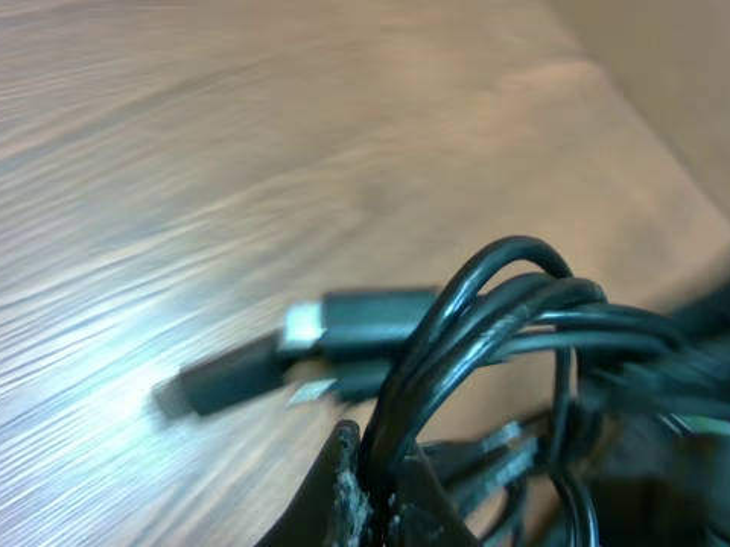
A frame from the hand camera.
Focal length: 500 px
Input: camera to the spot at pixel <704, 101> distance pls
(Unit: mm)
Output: 673
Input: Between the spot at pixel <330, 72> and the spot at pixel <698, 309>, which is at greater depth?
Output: spot at pixel <330, 72>
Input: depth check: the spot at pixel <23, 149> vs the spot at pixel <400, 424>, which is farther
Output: spot at pixel <23, 149>
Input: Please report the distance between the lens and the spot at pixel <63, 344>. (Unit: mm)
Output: 323
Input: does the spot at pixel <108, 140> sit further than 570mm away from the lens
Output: no
